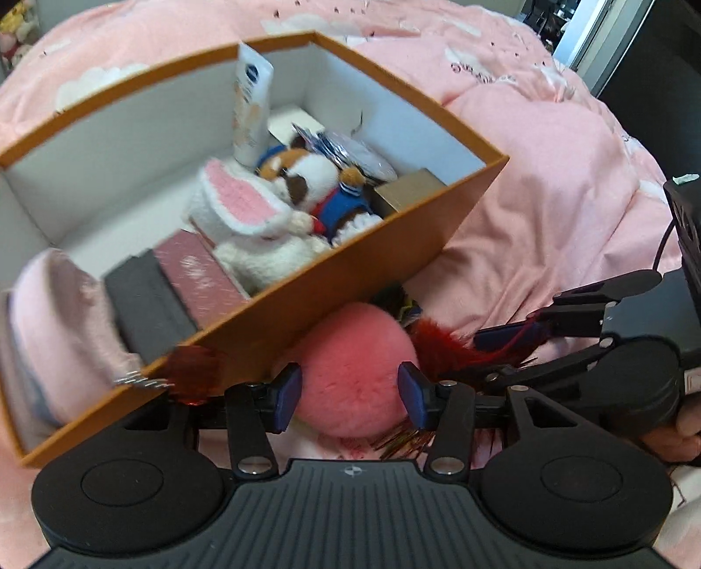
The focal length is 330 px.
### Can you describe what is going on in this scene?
An open box with brown edges and a white inside rests on pink bedding, holding plush toys, a white tube and other small items. A fluffy pink ball sits just outside the box, near the black gripper in the foreground. A second black device reaches in from the right, with part of a person's hand visible beside it.

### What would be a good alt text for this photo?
A black gripper near a fluffy pink ball beside an open box of plush toys and small items on a pink blanket.

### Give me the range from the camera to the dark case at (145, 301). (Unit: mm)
~129 millimetres

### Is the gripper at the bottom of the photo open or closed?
The gripper is open, with a clear gap between its two fingers.

